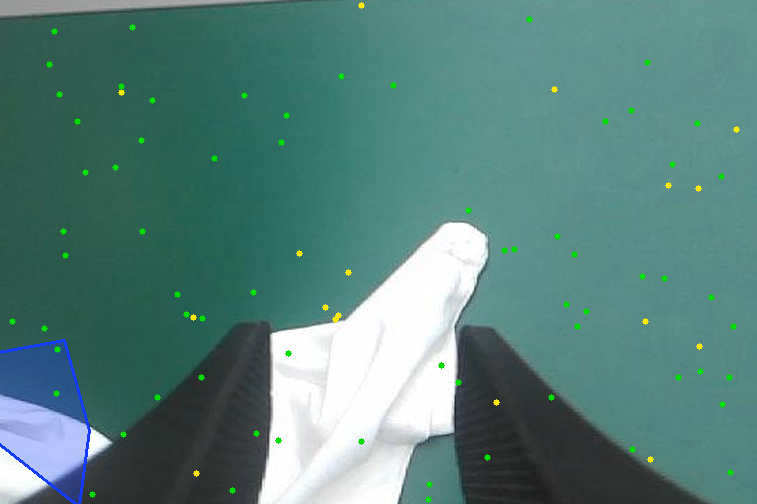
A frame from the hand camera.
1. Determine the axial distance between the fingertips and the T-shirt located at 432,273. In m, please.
Roughly 0.264 metres.
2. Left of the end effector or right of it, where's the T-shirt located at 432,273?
Right.
